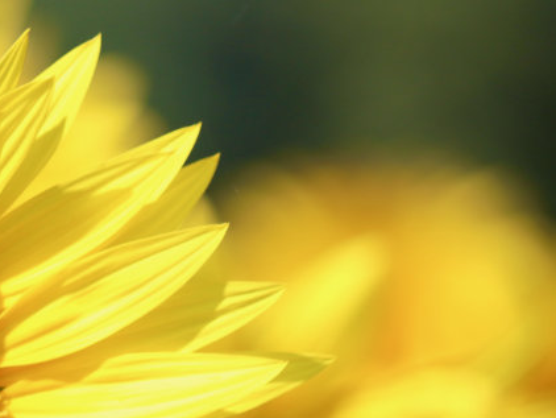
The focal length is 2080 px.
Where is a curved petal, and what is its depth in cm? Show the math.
Position in the image: (139, 393)
Edge pixels: (12, 414), (283, 367)
Apparent size = sqrt((283 - 12)^2 + (414 - 367)^2) = 275 px
True size: about 5.1 cm
Depth = focal length * true size / apparent size = 2080 * 5.1 / 275 = 38.6 cm
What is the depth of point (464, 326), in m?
0.421
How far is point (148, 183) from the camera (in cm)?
37.0
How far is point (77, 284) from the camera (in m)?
0.384
